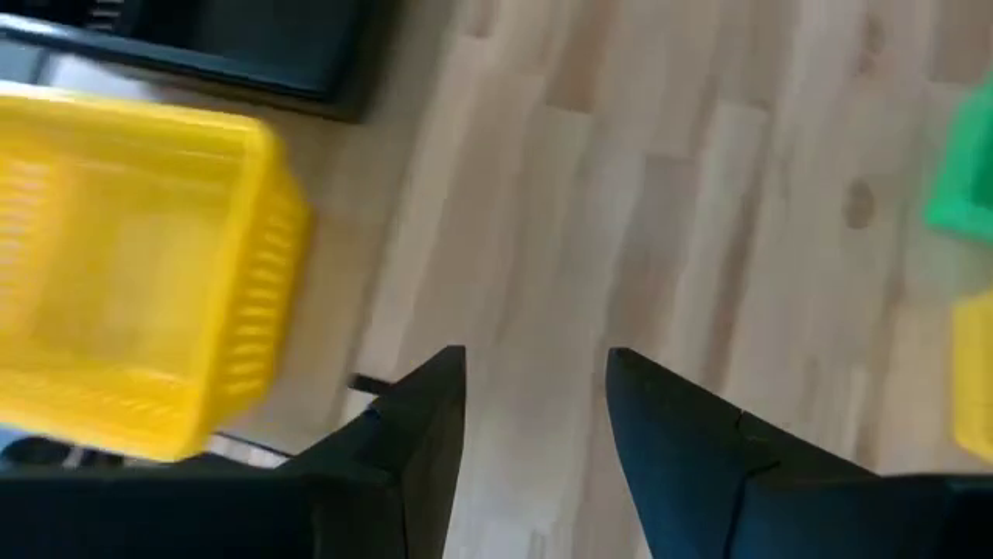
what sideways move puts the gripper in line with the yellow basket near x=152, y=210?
175 mm left, roughly.

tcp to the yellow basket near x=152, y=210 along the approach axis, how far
135 mm or so.

